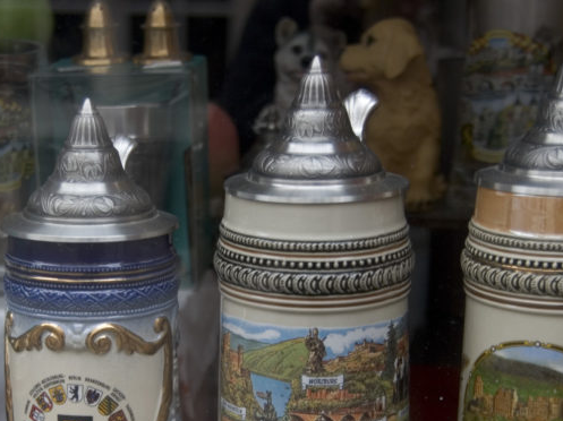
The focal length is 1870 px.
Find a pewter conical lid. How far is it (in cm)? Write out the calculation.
Location: (316, 155)
Opposite edges: (225, 183), (367, 148)
Size in pixels = √((367 − 225)² + (183 − 148)²) = 146 px
Physical size ≈ 5.8 cm
Distance = focal length × physical size ÷ size in pixels = 1870 × 5.8 ÷ 146 = 74.3 cm
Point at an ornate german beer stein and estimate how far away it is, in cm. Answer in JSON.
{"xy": [562, 404], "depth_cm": 74.6}
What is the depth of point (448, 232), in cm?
96.4
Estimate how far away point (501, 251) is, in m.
0.744
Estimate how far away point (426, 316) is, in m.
0.959
